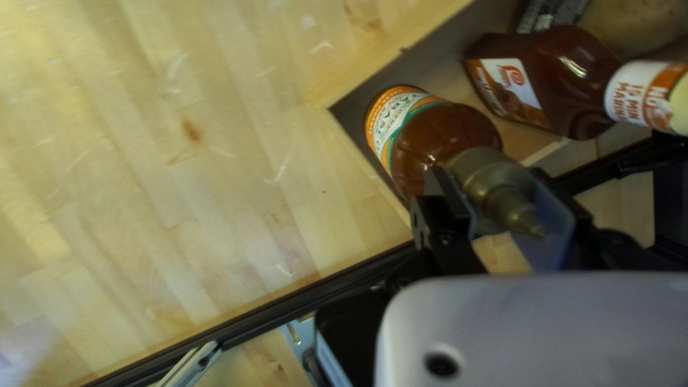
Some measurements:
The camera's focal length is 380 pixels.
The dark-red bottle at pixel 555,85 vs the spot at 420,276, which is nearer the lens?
the spot at 420,276
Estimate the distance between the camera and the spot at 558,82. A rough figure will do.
about 25 cm
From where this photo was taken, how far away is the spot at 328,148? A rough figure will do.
about 36 cm
